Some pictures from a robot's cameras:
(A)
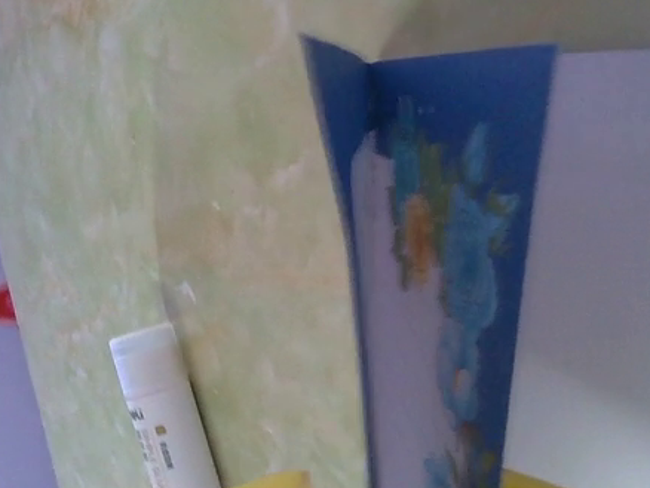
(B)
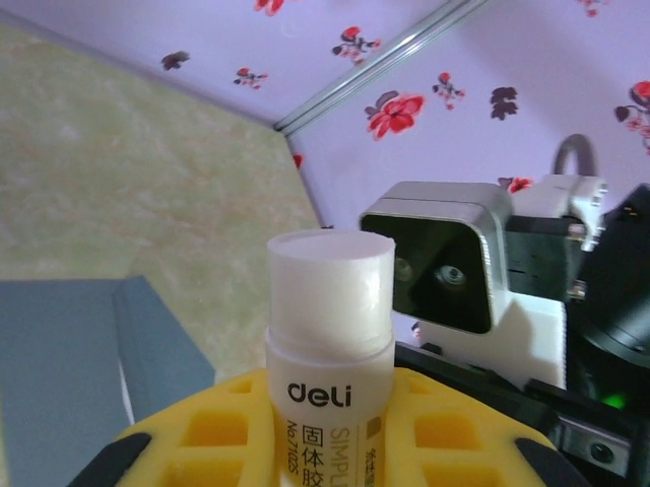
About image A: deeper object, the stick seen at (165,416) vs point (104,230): point (104,230)
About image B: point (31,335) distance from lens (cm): 29.9
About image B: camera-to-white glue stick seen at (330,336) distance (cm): 6.4
